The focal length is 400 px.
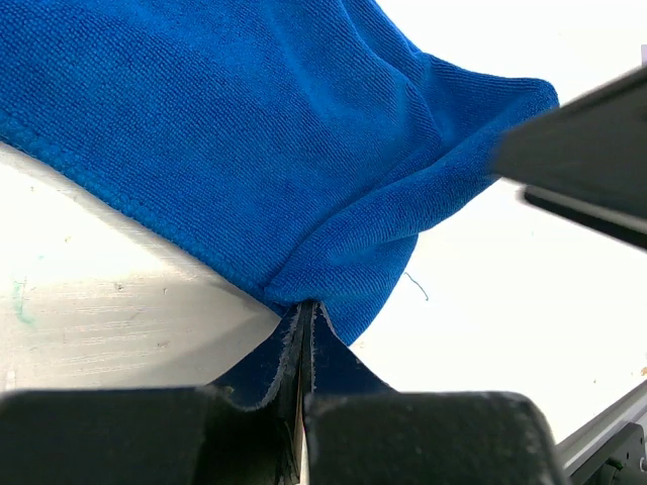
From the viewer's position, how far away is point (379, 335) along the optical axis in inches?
7.53

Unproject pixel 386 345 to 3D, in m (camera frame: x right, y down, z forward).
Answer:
(0.028, 0.049, 0.194)

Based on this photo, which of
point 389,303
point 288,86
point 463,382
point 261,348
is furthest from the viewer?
point 463,382

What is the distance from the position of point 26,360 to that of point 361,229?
0.112 meters

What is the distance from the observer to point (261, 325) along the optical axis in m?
0.153

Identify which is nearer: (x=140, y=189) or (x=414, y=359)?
(x=140, y=189)

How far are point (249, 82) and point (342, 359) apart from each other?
0.329 feet

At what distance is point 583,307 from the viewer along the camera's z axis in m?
0.341

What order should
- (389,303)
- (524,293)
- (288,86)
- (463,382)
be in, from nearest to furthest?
1. (288,86)
2. (389,303)
3. (463,382)
4. (524,293)

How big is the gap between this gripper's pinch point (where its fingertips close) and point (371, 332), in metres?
0.052

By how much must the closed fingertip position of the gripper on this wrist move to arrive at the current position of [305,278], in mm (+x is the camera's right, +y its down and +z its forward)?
(-1, -13, -6)

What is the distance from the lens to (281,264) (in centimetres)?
14.8

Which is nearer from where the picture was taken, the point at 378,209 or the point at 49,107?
the point at 49,107

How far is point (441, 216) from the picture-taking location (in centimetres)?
16.1

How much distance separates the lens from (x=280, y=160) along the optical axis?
0.484 ft

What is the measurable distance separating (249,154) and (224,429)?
4.51 inches

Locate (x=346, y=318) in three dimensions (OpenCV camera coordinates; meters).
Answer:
(0.006, 0.029, 0.156)

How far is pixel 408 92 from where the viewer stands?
0.597 feet

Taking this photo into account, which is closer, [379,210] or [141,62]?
[141,62]

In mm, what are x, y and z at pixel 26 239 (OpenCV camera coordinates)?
(-86, -2, 110)

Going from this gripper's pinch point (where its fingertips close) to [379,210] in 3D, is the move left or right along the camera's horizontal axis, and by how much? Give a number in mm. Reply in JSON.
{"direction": "right", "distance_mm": 27}

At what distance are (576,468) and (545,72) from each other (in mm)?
322

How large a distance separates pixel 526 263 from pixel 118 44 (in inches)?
10.76

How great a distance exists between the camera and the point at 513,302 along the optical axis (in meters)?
0.269

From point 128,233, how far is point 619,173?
13.7 cm

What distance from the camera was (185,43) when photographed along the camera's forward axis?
12.3cm

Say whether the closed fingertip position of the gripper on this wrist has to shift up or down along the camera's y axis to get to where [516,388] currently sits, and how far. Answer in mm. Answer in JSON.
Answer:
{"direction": "down", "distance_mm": 73}
